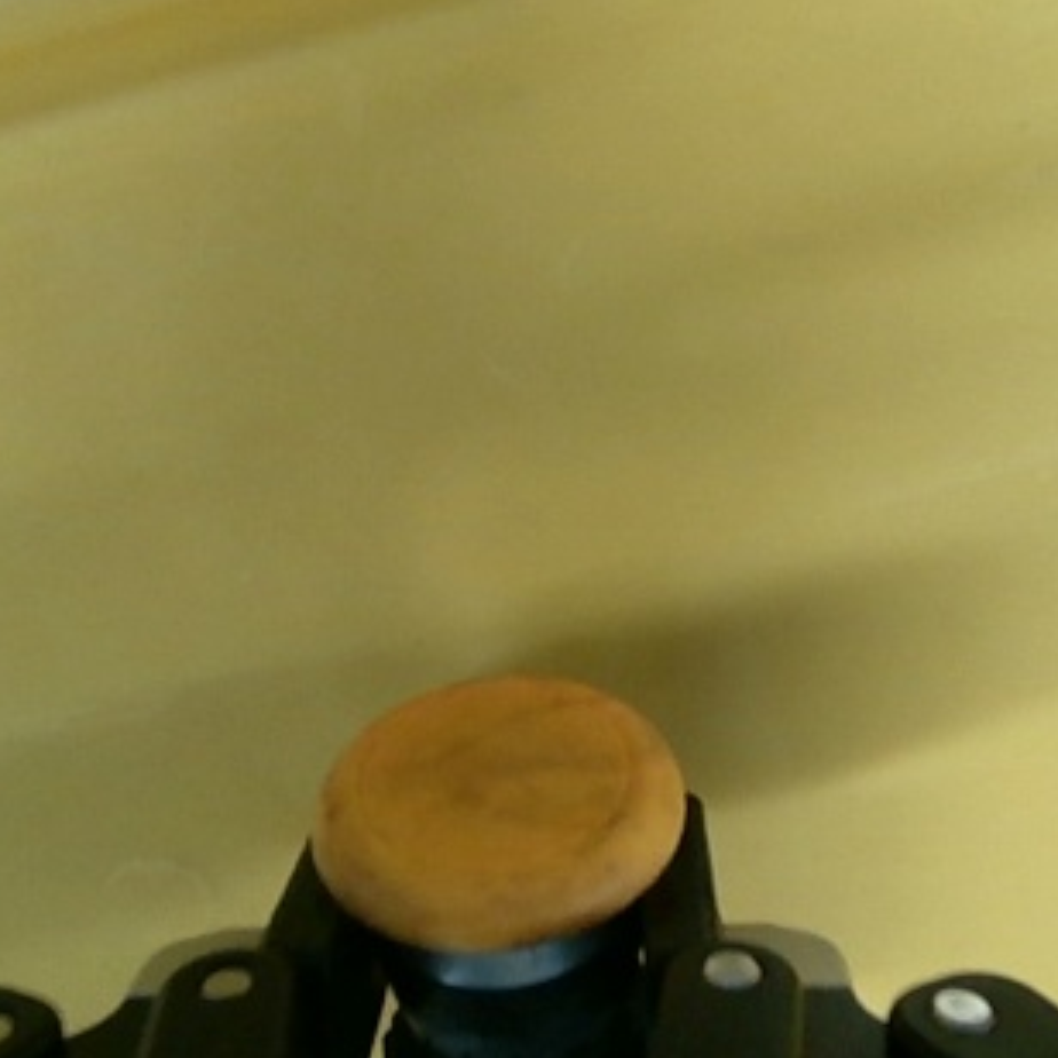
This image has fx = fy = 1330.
**Question:** To be centred horizontally in the shot, must the yellow tray at pixel column 936, row 345 move to the right or to the left?
A. left
B. right
**Answer:** A

**Question:** Could you check if the yellow tray at pixel column 936, row 345 is to the left or right of the yellow-orange cap at pixel column 506, row 808 in this image?
A. right
B. left
**Answer:** A

**Question:** Image-space vertical direction needed to move the yellow tray at pixel column 936, row 345 onto the yellow-orange cap at pixel column 506, row 808: up or down?
A. up
B. down
**Answer:** B

**Question:** Is the yellow-orange cap at pixel column 506, row 808 small enough across to fit between gripper fingers set to 1.6 cm?
A. Yes
B. No
**Answer:** B

